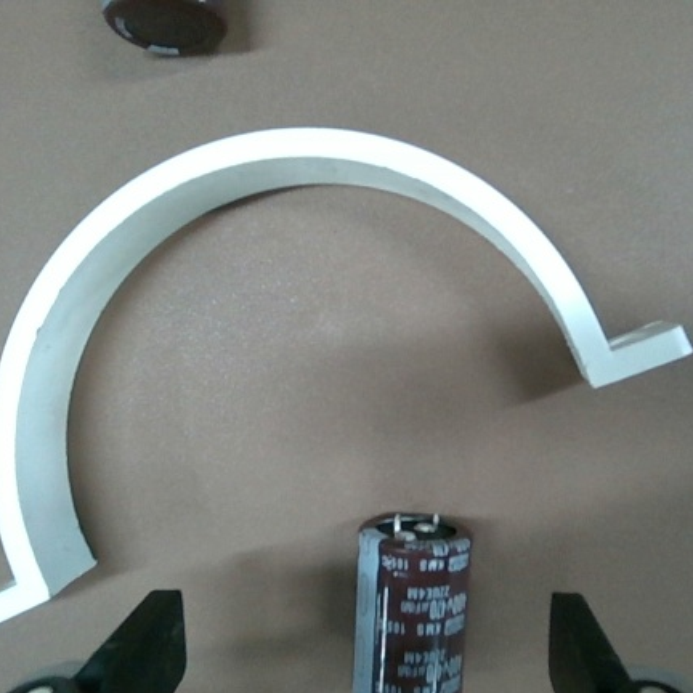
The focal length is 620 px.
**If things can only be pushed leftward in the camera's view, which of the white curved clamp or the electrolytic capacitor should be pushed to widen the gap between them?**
the white curved clamp

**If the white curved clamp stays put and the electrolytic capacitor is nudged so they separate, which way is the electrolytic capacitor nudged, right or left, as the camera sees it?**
right

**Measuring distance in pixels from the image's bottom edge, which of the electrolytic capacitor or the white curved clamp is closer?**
the electrolytic capacitor

